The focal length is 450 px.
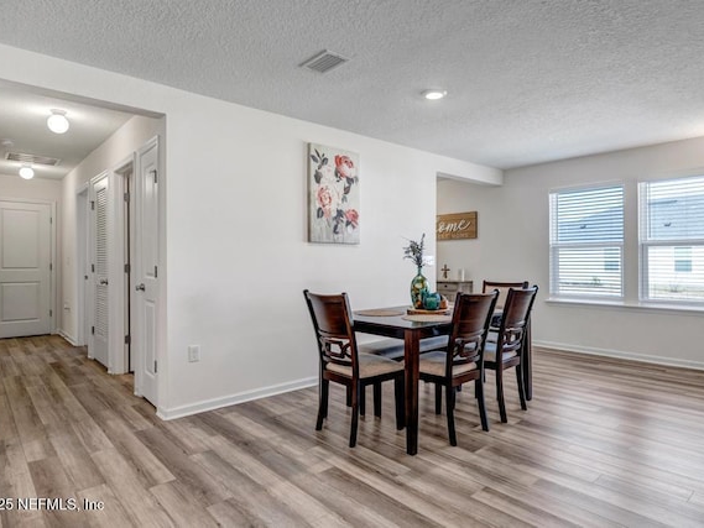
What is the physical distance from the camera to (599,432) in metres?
2.88

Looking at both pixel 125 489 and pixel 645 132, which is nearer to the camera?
pixel 125 489

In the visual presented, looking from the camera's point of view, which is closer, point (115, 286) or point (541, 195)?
point (115, 286)

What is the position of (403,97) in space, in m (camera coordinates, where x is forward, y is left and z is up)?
(3.43, -0.40, 1.27)

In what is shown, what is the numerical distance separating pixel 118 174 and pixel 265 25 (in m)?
2.74

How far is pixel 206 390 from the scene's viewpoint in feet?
11.3

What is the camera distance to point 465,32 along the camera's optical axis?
2441mm

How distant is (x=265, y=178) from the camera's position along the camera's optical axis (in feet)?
12.4

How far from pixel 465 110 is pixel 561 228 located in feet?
8.78

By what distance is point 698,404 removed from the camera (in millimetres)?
3410

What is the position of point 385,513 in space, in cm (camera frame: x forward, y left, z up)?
(198, -15, -109)

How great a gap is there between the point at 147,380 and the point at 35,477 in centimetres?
128

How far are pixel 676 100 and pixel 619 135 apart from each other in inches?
38.5

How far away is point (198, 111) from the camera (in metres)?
3.41

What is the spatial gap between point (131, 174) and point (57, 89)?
1.62 m

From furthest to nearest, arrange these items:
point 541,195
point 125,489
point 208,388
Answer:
1. point 541,195
2. point 208,388
3. point 125,489

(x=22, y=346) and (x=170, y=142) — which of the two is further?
(x=22, y=346)

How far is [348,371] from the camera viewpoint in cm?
279

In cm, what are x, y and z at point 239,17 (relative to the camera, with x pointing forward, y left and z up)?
(232, 57, 125)

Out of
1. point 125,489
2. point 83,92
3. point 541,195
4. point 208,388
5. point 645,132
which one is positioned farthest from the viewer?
point 541,195

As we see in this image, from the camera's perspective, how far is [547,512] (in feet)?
6.45

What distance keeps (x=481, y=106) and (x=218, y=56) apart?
2.04 meters

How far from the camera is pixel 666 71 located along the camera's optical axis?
2.90m
